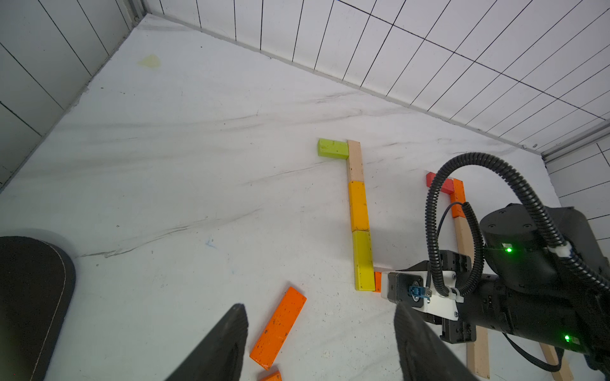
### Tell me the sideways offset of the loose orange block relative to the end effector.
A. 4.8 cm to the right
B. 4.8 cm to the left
B.

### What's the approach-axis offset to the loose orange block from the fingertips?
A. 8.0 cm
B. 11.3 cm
B.

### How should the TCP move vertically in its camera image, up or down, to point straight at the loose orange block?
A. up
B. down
B.

